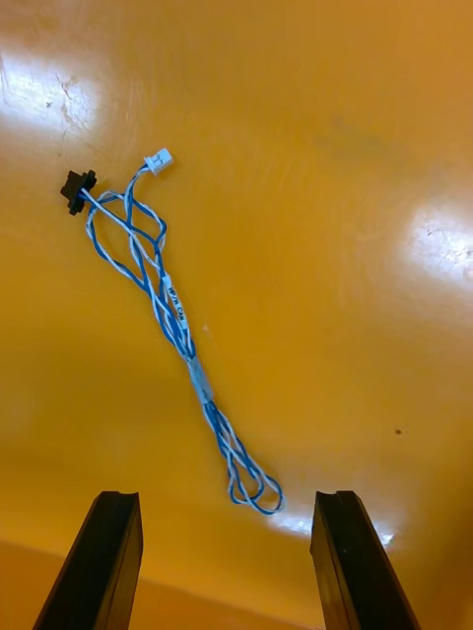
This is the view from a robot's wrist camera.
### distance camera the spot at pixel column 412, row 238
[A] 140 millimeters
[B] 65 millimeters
[A] 140 millimeters

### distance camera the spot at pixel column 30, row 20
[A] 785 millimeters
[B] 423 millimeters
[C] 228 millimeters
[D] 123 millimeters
[D] 123 millimeters

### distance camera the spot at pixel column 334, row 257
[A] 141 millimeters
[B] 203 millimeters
[A] 141 millimeters

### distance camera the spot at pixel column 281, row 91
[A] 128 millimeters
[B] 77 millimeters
[A] 128 millimeters

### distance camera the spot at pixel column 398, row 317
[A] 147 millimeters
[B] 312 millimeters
[A] 147 millimeters

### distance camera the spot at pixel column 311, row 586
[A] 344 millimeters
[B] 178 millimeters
[B] 178 millimeters

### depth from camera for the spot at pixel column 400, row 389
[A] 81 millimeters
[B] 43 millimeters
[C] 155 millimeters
[C] 155 millimeters

